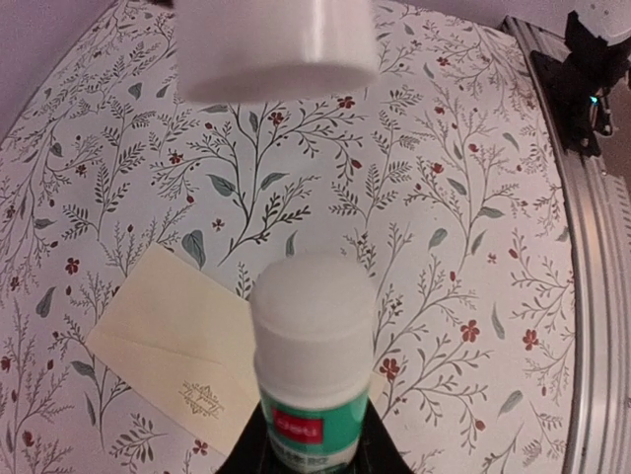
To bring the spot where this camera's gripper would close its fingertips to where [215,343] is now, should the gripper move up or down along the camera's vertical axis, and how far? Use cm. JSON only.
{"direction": "down", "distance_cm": 3.0}

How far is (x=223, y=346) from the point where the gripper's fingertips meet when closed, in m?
0.159

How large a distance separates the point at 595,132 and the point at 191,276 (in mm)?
531

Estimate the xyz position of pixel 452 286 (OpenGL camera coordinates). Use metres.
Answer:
(0.114, -0.044, -0.258)

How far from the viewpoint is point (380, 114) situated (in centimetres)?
32.8

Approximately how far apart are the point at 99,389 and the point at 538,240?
16.31 inches

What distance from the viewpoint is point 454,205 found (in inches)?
11.33

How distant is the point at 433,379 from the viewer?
22.8cm

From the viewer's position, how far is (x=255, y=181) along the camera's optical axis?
291 millimetres

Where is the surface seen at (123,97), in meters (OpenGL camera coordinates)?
(-0.225, 0.161, -0.335)

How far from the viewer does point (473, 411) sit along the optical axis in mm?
217

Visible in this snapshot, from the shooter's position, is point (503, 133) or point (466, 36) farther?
point (466, 36)

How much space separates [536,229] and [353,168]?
19.3cm

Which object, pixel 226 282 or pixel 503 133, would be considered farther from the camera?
pixel 503 133

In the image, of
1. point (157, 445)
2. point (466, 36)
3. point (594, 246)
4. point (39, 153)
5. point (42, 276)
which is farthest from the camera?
point (466, 36)

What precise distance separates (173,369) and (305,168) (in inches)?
7.95

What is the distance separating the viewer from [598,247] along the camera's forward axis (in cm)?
27.6

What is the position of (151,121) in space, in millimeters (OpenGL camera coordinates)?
(-173, 118, -318)

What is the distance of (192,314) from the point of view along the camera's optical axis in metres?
0.243

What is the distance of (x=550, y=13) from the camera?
16.61 inches

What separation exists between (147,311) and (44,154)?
24.8 centimetres

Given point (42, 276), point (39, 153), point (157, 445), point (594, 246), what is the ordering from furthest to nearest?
point (39, 153) → point (594, 246) → point (42, 276) → point (157, 445)

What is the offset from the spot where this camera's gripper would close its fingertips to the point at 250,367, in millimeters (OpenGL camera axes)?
(-46, -46, -135)

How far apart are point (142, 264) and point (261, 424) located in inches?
8.91

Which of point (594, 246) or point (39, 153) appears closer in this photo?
point (594, 246)

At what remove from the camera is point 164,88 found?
1.113 ft

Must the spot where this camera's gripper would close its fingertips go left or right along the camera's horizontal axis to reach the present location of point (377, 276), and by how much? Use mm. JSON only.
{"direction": "right", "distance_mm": 50}
